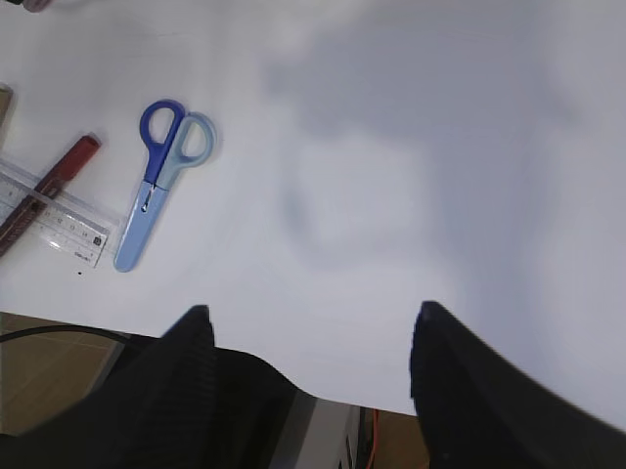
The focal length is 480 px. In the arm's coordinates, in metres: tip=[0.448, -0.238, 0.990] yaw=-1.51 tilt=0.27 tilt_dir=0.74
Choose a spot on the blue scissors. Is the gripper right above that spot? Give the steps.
Blue scissors: pixel (168, 160)
Where the gripper would land: (357, 191)
Gap right in the image ≈ -0.124 m
Gap up in the image ≈ 0.019 m
Image right, in the arm's axes = (cos(yaw), sin(yaw)) = (cos(-1.51), sin(-1.51)) = (0.061, -0.998)
Image up, in the arm's axes = (-sin(yaw), cos(yaw)) = (0.998, 0.061)
Move = gap right * image right + gap up * image up = -0.124 * (0.061, -0.998) + 0.019 * (0.998, 0.061) = (0.011, 0.125) m
Target = tip + move = (0.448, -0.238) + (0.011, 0.125) = (0.459, -0.113) m
Length of the move = sqrt(0.011^2 + 0.125^2) = 0.125 m
Lined up (within 0.02 m)? 0.125 >= 0.02, so no
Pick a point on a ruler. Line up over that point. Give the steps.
Ruler: pixel (70, 232)
Where the gripper would land: (357, 191)
Gap right in the image ≈ -0.199 m
Gap up in the image ≈ -0.033 m
Image right, in the arm's axes = (cos(yaw), sin(yaw)) = (cos(-1.51), sin(-1.51)) = (0.061, -0.998)
Image up, in the arm's axes = (-sin(yaw), cos(yaw)) = (0.998, 0.061)
Move = gap right * image right + gap up * image up = -0.199 * (0.061, -0.998) + (-0.033) * (0.998, 0.061) = (-0.045, 0.197) m
Target = tip + move = (0.448, -0.238) + (-0.045, 0.197) = (0.403, -0.041) m
Length of the move = sqrt((-0.045)^2 + 0.197^2) = 0.202 m
Lined up already (within 0.02 m)? 0.202 >= 0.02, so no
